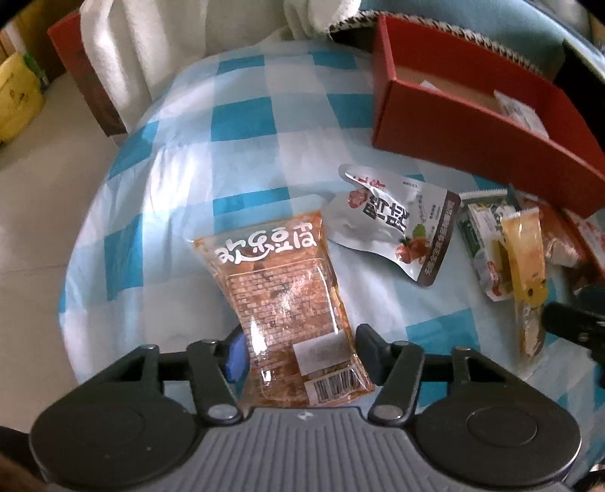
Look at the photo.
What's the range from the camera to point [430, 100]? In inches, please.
Approx. 6.1 inches.
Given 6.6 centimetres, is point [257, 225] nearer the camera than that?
No.
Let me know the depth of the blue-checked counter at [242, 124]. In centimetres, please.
Approx. 21.5 centimetres.
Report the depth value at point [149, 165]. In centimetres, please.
Approx. 19.4 centimetres.
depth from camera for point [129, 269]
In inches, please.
Approx. 6.6 inches.
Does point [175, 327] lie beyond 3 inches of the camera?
Yes.
